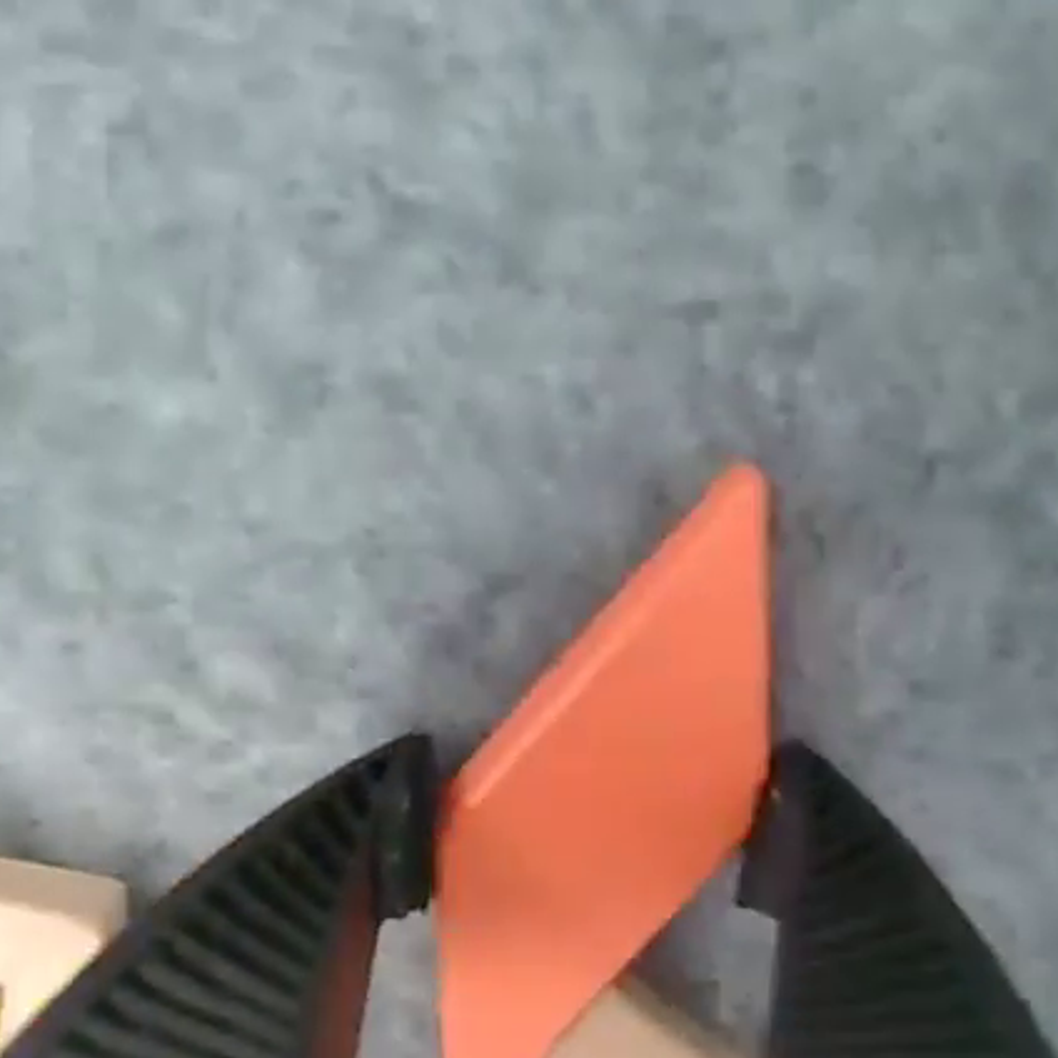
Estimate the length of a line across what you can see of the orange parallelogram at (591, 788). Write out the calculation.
Physical size: about 2.6 cm
Endpoints: (510, 716), (700, 885)
Size in pixels = sqrt((700 - 510)^2 + (885 - 716)^2) = 254 px
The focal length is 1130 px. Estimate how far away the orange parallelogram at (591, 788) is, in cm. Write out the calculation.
Depth = focal length * physical size / size in pixels = 1130 * 2.6 / 254 = 11.6 cm
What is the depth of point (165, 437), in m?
0.117
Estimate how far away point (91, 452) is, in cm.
11.8
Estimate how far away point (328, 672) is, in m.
0.122
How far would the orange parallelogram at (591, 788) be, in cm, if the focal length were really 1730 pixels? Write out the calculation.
Depth = focal length * physical size / size in pixels = 1730 * 2.6 / 254 = 17.7 cm
